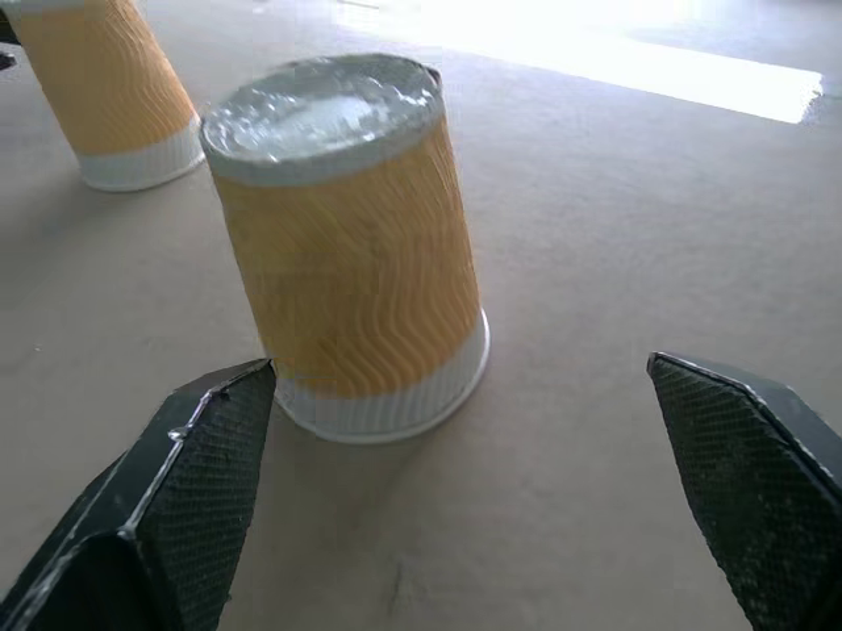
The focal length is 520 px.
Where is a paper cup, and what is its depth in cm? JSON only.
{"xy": [121, 104], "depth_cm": 24.5}
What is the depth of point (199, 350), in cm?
18.1
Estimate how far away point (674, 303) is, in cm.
16.9
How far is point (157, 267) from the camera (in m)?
0.22
